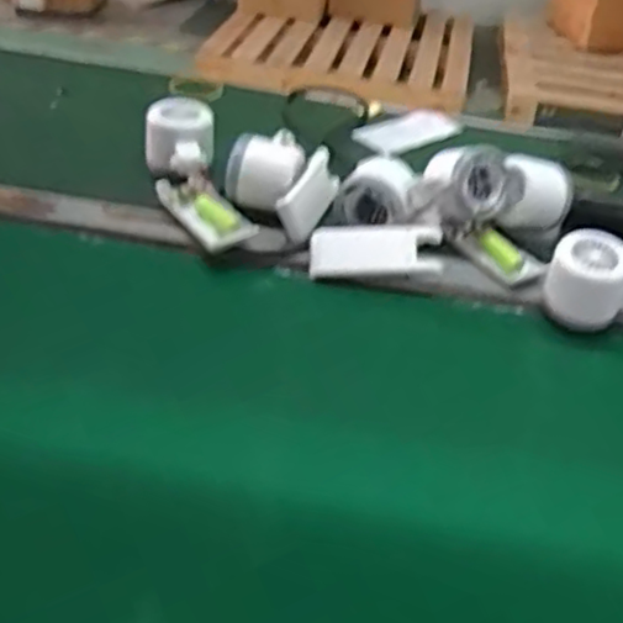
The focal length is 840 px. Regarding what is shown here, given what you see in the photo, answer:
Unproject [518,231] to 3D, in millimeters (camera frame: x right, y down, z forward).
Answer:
(179, -71, 707)

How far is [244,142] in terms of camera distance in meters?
0.702

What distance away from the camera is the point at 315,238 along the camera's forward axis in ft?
2.207

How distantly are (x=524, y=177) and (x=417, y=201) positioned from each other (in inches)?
3.81

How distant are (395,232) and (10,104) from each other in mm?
448

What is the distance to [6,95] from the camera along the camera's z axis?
0.865 metres

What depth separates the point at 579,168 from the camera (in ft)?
2.762

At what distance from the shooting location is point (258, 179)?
2.319 feet

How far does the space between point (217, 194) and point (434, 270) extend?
199mm

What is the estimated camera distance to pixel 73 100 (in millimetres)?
877

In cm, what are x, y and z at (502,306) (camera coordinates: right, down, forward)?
(15.1, -0.6, 65.1)

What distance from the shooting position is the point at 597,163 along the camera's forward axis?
2.774 feet

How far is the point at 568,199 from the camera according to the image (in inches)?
27.87

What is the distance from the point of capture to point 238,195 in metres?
0.712

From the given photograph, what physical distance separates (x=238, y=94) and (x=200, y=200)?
273 mm

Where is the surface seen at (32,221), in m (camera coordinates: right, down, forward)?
(-0.225, -0.076, 0.699)
